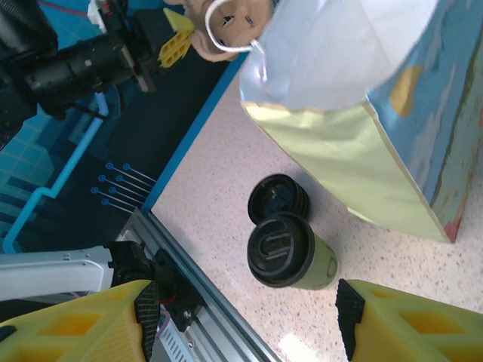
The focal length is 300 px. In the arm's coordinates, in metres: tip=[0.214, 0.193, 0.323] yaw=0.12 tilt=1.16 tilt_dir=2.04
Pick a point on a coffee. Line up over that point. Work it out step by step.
Coffee: pixel (302, 260)
Spot straight below the gripper: (437, 349)
Error right in the image ≈ -0.084 m
Error up in the image ≈ 0.083 m
Image right, in the arm's axes = (cos(yaw), sin(yaw)) = (cos(0.12), sin(0.12)) = (0.993, 0.120)
Image up, in the arm's axes = (-sin(yaw), cos(yaw)) = (-0.120, 0.993)
Move = error right * image right + error up * image up = -0.084 * (0.993, 0.120) + 0.083 * (-0.120, 0.993) = (-0.093, 0.072) m
Target = tip + move = (0.214, 0.193) + (-0.093, 0.072) = (0.121, 0.265) m
Length of the move = sqrt((-0.093)^2 + 0.072^2) = 0.118 m
Lined up to begin with (within 0.02 m)? 0.118 >= 0.02, so no
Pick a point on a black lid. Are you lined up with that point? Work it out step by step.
Black lid: pixel (281, 249)
Spot straight below the gripper: (437, 349)
Error right in the image ≈ -0.104 m
Error up in the image ≈ 0.098 m
Image right, in the arm's axes = (cos(yaw), sin(yaw)) = (cos(0.12), sin(0.12)) = (0.993, 0.120)
Image up, in the arm's axes = (-sin(yaw), cos(yaw)) = (-0.120, 0.993)
Move = error right * image right + error up * image up = -0.104 * (0.993, 0.120) + 0.098 * (-0.120, 0.993) = (-0.115, 0.085) m
Target = tip + move = (0.214, 0.193) + (-0.115, 0.085) = (0.099, 0.278) m
Length of the move = sqrt((-0.115)^2 + 0.085^2) = 0.143 m
Lined up (within 0.02 m)? 0.143 >= 0.02, so no
